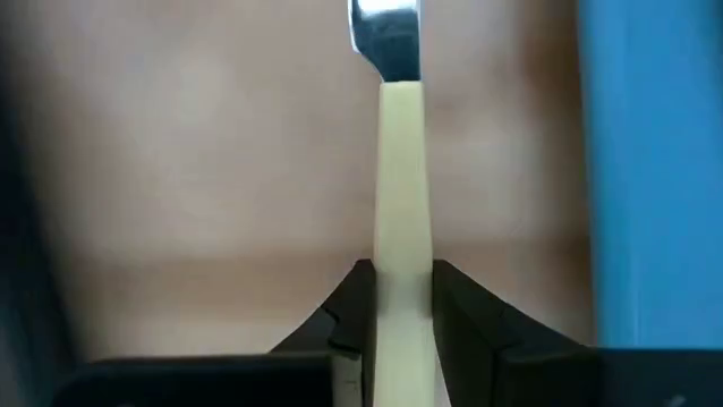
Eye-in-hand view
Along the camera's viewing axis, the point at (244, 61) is 12 cm out.
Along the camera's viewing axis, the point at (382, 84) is 11 cm out.
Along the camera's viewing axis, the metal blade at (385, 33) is 11 cm out.
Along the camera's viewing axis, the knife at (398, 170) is 11 cm out.
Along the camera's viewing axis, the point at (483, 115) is 11 cm out.
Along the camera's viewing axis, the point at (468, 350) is 7 cm out.
